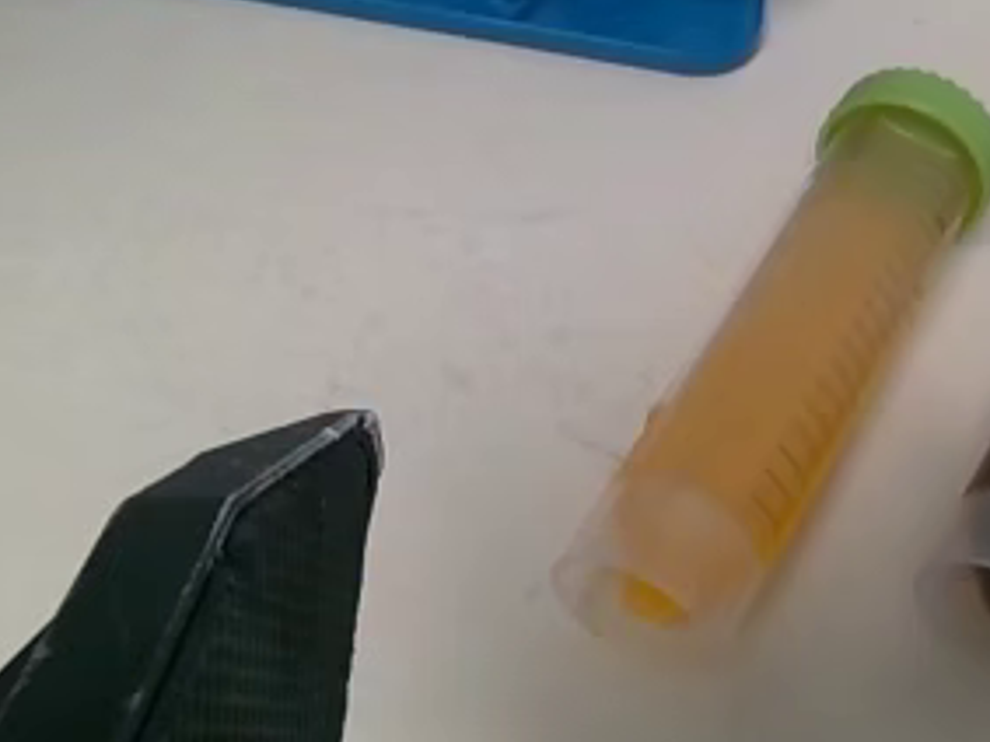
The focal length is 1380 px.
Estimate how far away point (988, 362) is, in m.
0.246
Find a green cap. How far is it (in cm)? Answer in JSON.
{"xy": [918, 96], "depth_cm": 24.8}
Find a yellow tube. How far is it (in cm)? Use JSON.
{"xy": [708, 498], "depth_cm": 19.9}
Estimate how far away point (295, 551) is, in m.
0.083
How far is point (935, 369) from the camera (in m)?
0.243
